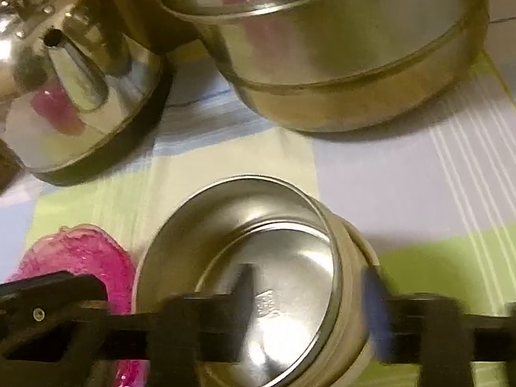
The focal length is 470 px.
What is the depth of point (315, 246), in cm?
20.1
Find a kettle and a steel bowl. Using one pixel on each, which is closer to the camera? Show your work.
Kettle: at (86, 89), depth ≈ 38.9 cm
Steel bowl: at (270, 227), depth ≈ 20.9 cm
Compare the depths: 20.9 < 38.9
Closer: steel bowl
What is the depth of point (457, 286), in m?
0.280
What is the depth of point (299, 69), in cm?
31.9
